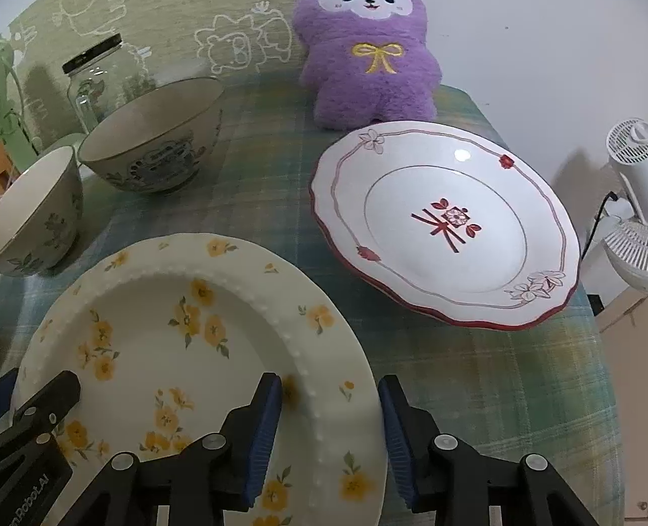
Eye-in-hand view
Q: How far is the purple plush toy at <365, 45> from me, looking through this camera?
A: 0.224 metres
Q: Would the red-trimmed plate at <446, 231> be farther from the viewpoint than the spot at <270, 193>? Return a boolean.
A: False
Q: How far does the camera sit from the spot at <189, 215>?
A: 0.216 metres
Q: what depth is the spot at <398, 85> at
A: 0.239 metres
Q: What is the distance between the camera and the spot at <295, 84>?
A: 0.346 metres
Q: Checking: how far is the purple plush toy at <365, 45> from the red-trimmed plate at <446, 231>?
A: 0.182 metres
Q: How far is the spot at <325, 416> from me, looking through this camera?
A: 0.100 metres
